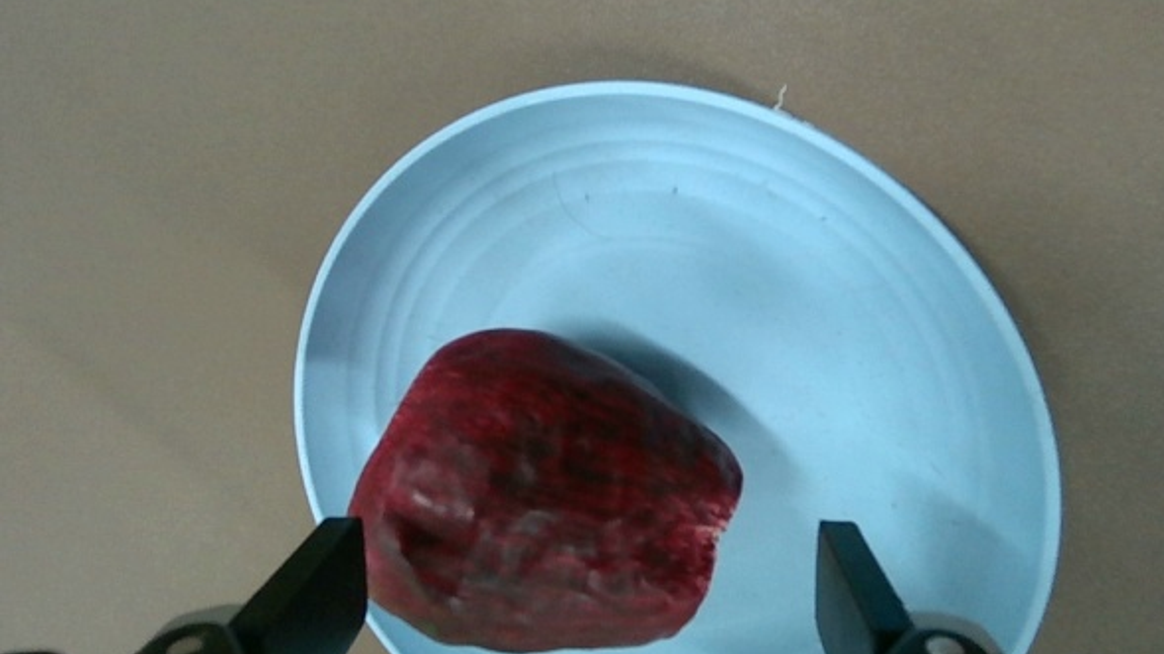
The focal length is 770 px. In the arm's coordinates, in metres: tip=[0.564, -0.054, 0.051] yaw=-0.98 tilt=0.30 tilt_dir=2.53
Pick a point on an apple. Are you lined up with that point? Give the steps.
Apple: pixel (544, 485)
Spot straight below the gripper: (590, 564)
Gap right in the image: about -0.004 m
Gap up in the image: about 0.024 m
Image right, in the arm's axes = (cos(yaw), sin(yaw)) = (cos(-0.98), sin(-0.98)) = (0.557, -0.830)
Image up, in the arm's axes = (-sin(yaw), cos(yaw)) = (0.830, 0.557)
Move = gap right * image right + gap up * image up = -0.004 * (0.557, -0.830) + 0.024 * (0.830, 0.557) = (0.018, 0.017) m
New position = tip + move = (0.564, -0.054) + (0.018, 0.017) = (0.582, -0.037) m
Distance to move = sqrt(0.018^2 + 0.017^2) = 0.025 m
Lined up (within 0.02 m)? 0.025 >= 0.02, so no
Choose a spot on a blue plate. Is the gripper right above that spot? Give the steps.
Blue plate: pixel (868, 307)
Spot straight below the gripper: (590, 564)
Gap right in the image: about 0.056 m
Gap up in the image: about 0.049 m
Image right, in the arm's axes = (cos(yaw), sin(yaw)) = (cos(-0.98), sin(-0.98)) = (0.557, -0.830)
Image up, in the arm's axes = (-sin(yaw), cos(yaw)) = (0.830, 0.557)
Move = gap right * image right + gap up * image up = 0.056 * (0.557, -0.830) + 0.049 * (0.830, 0.557) = (0.072, -0.019) m
New position = tip + move = (0.564, -0.054) + (0.072, -0.019) = (0.636, -0.073) m
Distance to move = sqrt(0.072^2 + (-0.019)^2) = 0.074 m
Lined up (within 0.02 m)? 0.074 >= 0.02, so no
